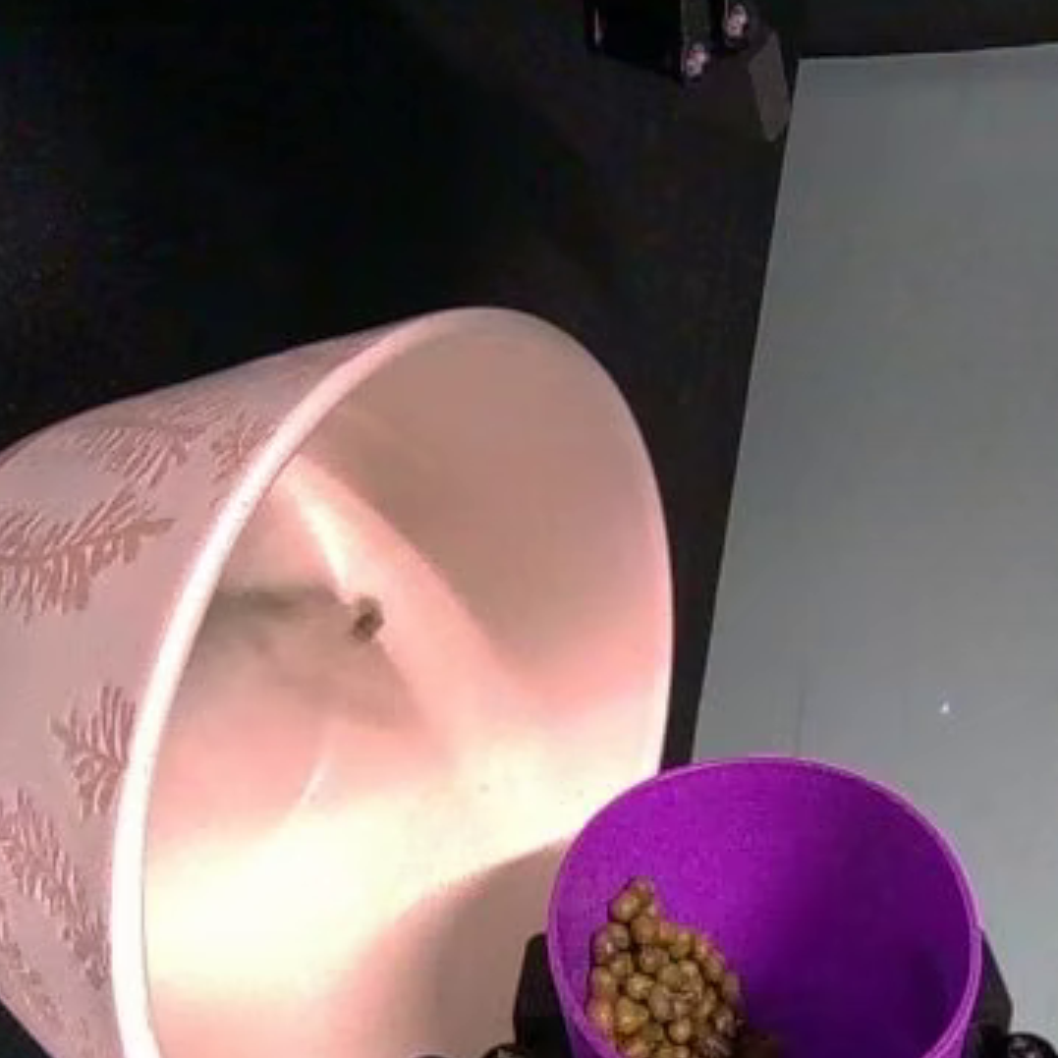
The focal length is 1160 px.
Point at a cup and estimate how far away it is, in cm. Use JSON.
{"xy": [260, 676], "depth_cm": 21.8}
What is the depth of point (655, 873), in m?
0.16
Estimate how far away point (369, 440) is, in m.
0.21
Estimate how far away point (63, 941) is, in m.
0.12
